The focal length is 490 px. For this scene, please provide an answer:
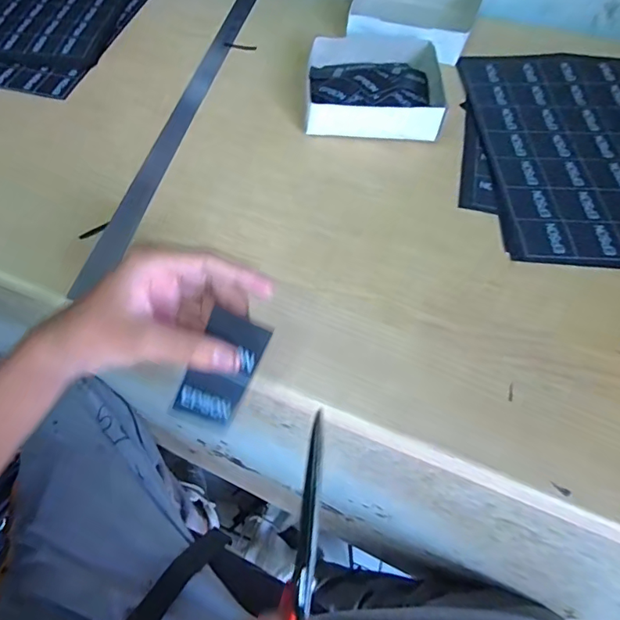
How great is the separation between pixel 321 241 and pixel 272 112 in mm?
183

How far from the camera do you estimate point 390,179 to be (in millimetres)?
485

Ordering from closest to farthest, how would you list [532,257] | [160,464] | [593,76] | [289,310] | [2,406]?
[2,406]
[289,310]
[532,257]
[593,76]
[160,464]

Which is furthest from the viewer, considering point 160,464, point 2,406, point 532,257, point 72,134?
point 160,464

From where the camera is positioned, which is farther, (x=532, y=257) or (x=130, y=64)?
(x=130, y=64)

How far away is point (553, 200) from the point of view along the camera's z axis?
1.594 ft

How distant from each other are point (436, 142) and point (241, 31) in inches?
11.85

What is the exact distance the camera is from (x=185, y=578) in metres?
0.506

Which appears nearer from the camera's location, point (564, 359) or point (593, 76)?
point (564, 359)

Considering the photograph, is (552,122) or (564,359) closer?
(564,359)

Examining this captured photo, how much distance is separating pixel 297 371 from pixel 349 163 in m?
0.231

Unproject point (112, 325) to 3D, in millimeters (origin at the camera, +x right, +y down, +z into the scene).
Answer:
(-118, 9, 274)

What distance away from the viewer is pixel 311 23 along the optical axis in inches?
24.93

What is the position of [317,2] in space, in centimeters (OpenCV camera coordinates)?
(0.6, -42.8, 65.9)

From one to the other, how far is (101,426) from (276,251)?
0.360m

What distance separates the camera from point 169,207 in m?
0.434

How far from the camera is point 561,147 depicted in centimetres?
52.8

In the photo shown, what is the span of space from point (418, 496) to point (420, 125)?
361mm

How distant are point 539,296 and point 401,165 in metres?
0.172

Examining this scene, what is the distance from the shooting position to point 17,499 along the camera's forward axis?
1.722 ft

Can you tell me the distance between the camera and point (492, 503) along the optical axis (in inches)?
18.43

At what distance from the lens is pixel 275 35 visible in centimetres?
60.6

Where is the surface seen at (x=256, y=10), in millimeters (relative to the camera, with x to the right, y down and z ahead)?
(-75, -408, 631)
